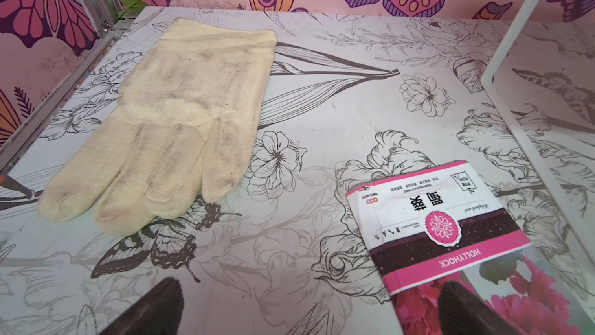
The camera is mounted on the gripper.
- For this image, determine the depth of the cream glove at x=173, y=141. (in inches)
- 8.4 inches.
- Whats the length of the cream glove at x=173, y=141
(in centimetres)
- 24.4 centimetres.
